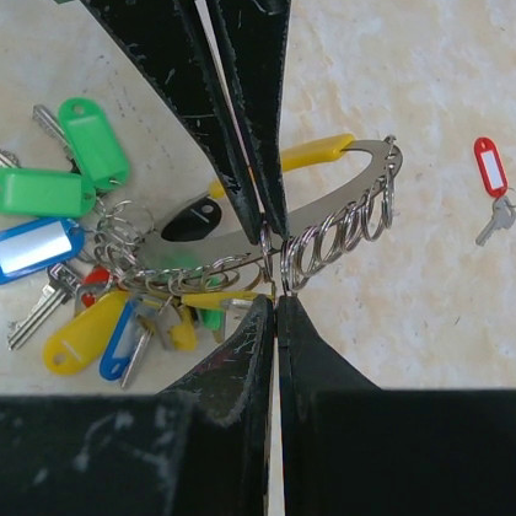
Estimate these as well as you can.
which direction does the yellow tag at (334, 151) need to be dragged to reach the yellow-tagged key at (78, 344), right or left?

left

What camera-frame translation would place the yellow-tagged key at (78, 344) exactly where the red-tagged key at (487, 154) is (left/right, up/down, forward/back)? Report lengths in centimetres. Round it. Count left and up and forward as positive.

-25, 12, 16

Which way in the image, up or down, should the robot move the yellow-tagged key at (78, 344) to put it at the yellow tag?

up

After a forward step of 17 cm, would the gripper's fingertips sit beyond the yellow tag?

yes

